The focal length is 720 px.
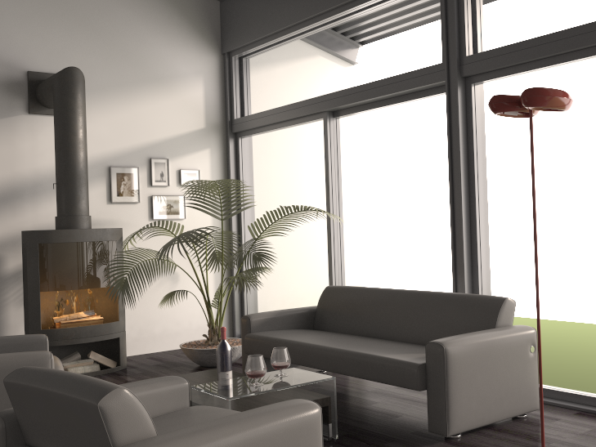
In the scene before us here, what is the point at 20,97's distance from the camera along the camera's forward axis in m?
6.56

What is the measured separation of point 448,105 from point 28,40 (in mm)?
3869

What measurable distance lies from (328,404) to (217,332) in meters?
2.61

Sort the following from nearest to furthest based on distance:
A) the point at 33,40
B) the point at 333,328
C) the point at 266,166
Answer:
the point at 333,328
the point at 33,40
the point at 266,166

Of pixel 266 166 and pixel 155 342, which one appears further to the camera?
pixel 266 166

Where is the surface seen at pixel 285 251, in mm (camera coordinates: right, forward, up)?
(-136, 8196, -314)

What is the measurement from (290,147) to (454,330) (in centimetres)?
416

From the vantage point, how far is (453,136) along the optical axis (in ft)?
17.0

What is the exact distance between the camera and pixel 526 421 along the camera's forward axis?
420cm

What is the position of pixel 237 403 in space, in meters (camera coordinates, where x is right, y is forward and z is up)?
(-0.32, 3.90, -0.96)

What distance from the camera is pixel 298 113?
22.1 ft

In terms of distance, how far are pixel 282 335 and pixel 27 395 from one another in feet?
9.09

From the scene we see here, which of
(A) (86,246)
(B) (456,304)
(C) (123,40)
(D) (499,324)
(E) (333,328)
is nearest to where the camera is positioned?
(D) (499,324)

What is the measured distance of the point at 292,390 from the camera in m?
4.16

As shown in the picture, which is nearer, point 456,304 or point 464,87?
point 456,304

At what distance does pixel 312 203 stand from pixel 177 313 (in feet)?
6.83

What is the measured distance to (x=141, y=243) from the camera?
7.19 m

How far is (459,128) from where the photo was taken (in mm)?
5114

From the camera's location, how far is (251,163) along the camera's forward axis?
25.7 feet

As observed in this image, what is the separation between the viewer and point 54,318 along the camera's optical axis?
20.2ft

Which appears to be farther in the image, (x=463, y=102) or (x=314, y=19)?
(x=314, y=19)

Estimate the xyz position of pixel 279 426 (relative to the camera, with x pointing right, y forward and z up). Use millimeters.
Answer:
(-64, 2493, -699)

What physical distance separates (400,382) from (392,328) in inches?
39.2
